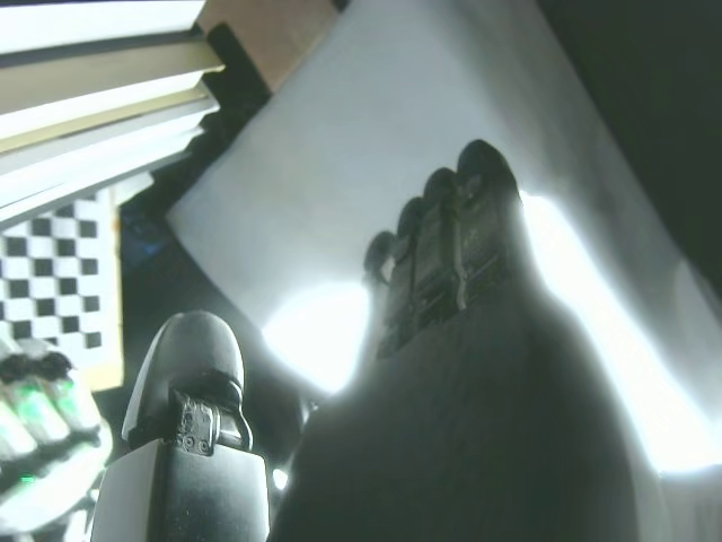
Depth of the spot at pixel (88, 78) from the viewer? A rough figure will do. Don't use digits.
Seventeen centimetres

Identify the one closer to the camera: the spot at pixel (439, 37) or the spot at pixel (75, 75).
The spot at pixel (75, 75)

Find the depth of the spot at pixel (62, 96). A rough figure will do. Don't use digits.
Sixteen centimetres

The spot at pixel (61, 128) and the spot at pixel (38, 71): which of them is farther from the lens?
The spot at pixel (61, 128)

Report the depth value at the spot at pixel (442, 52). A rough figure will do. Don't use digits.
Twenty-eight centimetres

